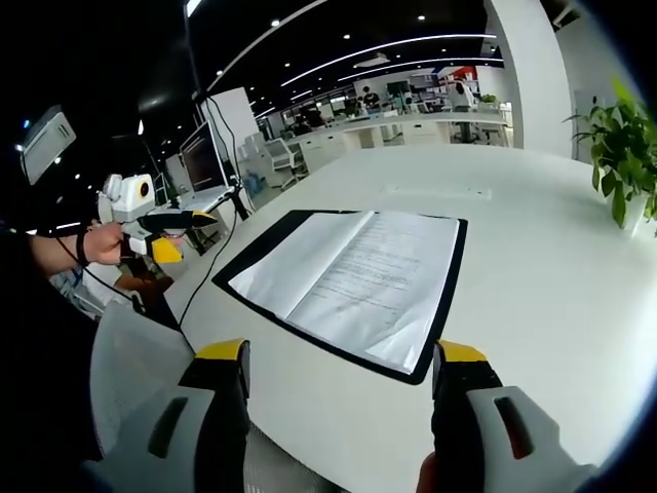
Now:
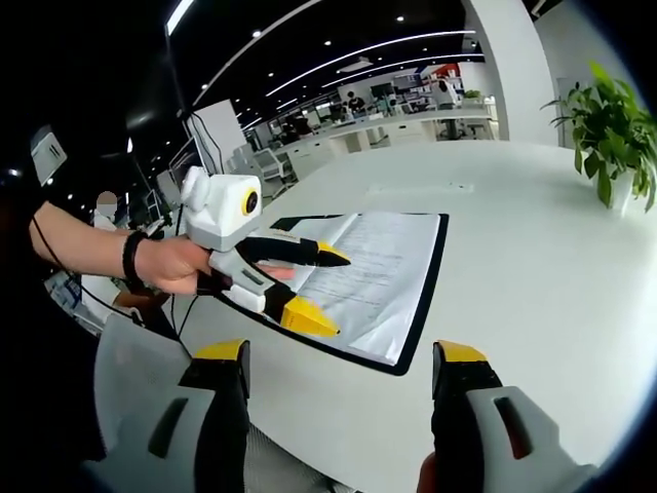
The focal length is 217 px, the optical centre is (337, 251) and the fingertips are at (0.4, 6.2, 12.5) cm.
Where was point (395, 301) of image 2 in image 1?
[414, 308]
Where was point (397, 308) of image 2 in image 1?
[416, 315]
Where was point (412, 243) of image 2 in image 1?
[430, 247]
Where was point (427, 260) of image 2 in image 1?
[446, 266]
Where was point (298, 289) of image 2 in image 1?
[310, 286]
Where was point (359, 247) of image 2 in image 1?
[376, 247]
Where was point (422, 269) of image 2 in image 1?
[441, 275]
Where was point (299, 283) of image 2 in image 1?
[312, 281]
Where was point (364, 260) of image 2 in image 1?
[382, 261]
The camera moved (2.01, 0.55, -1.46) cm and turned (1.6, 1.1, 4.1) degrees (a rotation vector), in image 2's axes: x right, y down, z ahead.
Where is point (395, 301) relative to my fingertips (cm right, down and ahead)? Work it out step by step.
Same point in image 1: (414, 308)
Lens distortion: too large to triangulate
Depth: about 26.0 cm
Right of the camera: about 7.4 cm
Down from the camera: about 6.4 cm
Offset = (right, down, depth) - fingertips = (7.4, 6.4, 26.0) - (0.4, 6.2, 12.5) = (7.0, 0.2, 13.5) cm
Between the fingers? no
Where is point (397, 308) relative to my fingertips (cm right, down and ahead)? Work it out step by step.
Same point in image 1: (416, 315)
Lens distortion: too large to triangulate
Depth: about 25.0 cm
Right of the camera: about 7.4 cm
Down from the camera: about 7.0 cm
Offset = (right, down, depth) - fingertips = (7.4, 7.0, 25.0) - (0.4, 6.2, 12.5) = (7.0, 0.8, 12.5) cm
Between the fingers? no
